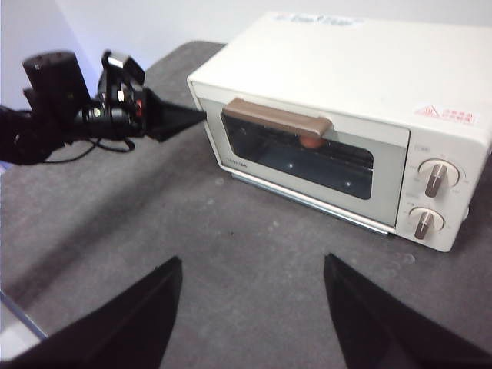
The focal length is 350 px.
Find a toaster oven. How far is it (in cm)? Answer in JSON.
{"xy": [357, 118], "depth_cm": 35.3}
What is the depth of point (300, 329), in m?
0.412
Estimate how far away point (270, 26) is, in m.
0.526
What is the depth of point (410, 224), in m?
0.416
